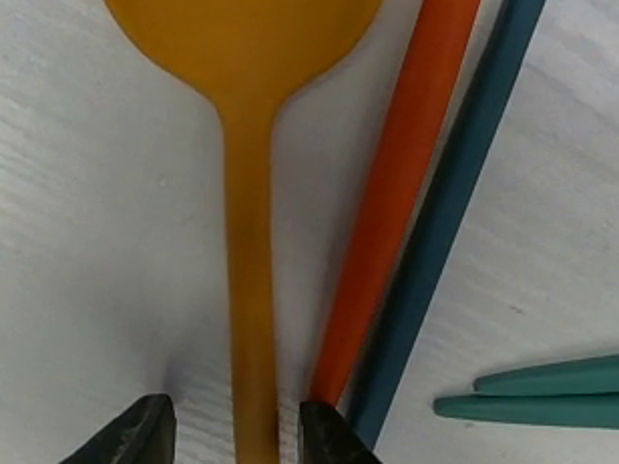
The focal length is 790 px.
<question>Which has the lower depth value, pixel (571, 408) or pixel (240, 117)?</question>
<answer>Pixel (240, 117).</answer>
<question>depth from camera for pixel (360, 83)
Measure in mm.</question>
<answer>126 mm.</answer>
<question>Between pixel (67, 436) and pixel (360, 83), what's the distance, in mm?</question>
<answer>87 mm.</answer>
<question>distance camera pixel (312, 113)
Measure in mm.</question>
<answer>127 mm.</answer>
